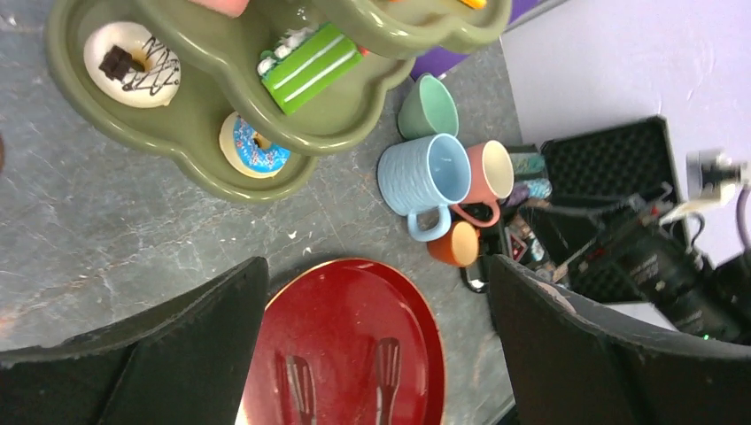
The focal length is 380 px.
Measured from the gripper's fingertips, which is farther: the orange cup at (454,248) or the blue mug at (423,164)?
The orange cup.
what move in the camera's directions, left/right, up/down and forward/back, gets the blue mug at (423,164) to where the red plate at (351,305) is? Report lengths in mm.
86 millimeters left, 166 millimeters down, 7 millimeters back.
